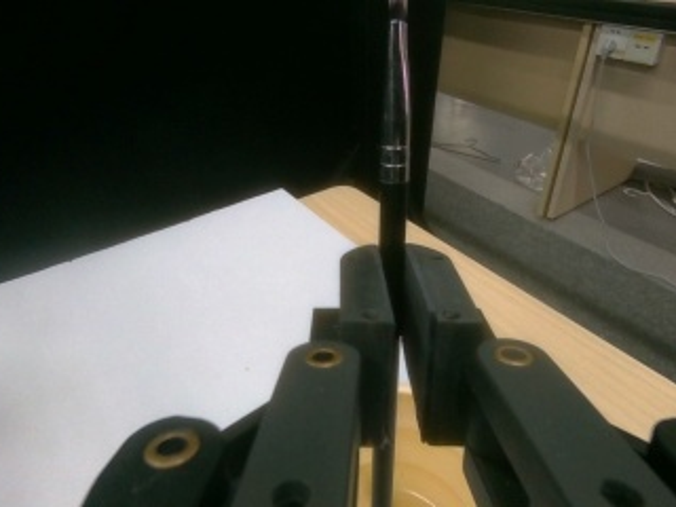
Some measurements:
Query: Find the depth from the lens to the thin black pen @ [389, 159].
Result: 8.9cm.
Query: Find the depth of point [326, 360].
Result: 7.1cm.
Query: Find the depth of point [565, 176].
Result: 157.5cm.
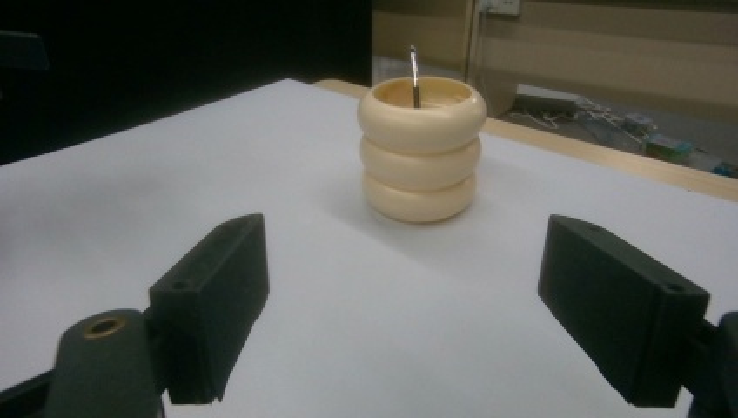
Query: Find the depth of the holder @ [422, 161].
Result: 28.4cm.
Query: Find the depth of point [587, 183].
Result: 36.7cm.
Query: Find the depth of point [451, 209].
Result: 31.1cm.
